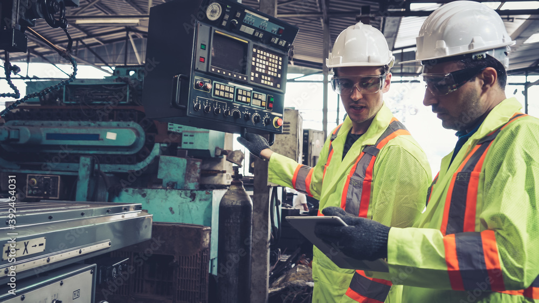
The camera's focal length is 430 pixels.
(1) Which has the larger distance to the camera, the black tablet computer or the white hard hat located at (360, 48)?
Solution: The white hard hat, by depth.
(2) how long the black tablet computer in real life
[centimetres]
Solution: 25.4 cm or so.
(3) Roughly how far is the safety glasses located at (449, 80) from the black tablet computer located at (333, 249) in the actual scene (centimetres)?
Solution: Straight line: 47.3 cm.
(4) Looking at the white hard hat located at (360, 48), how wide is it (centimetres)?
Solution: Around 19.8 cm across.
(5) real length of the safety glasses located at (449, 80) (centimetres)?
Solution: Estimated 14.8 cm.
